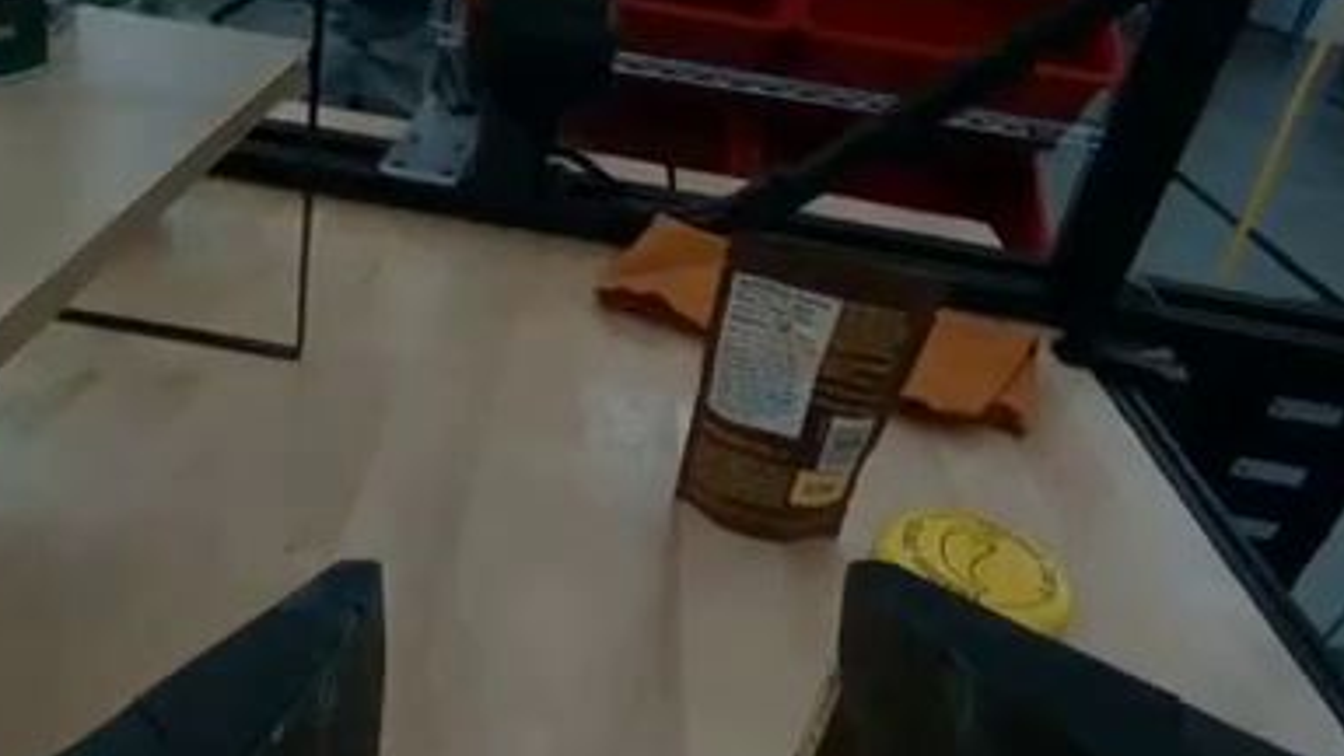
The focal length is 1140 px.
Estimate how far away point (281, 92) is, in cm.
42.8
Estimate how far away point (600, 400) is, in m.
0.543
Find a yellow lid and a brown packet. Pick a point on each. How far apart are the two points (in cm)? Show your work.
Yellow lid: at (946, 547), depth ≈ 28.1 cm
Brown packet: at (824, 320), depth ≈ 42.1 cm
Gap in the image plane ≈ 6.9 cm
Depth gap = 42.1 - 28.1 = 14.0 cm
Straight-line distance = √(gap in the image plane² + depth gap²) = √(6.9² + 14.0²) = 15.6 cm
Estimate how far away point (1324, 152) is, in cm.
431.5
